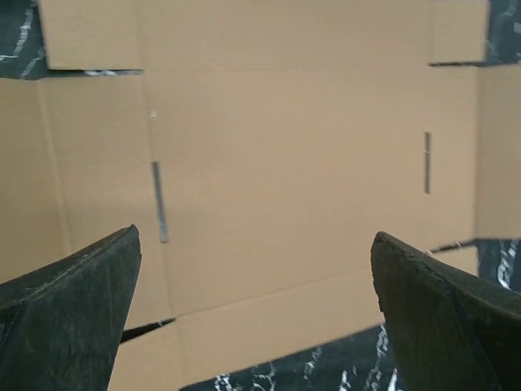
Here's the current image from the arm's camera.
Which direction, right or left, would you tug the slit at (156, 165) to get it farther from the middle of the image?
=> left
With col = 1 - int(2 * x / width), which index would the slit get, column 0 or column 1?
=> column 1
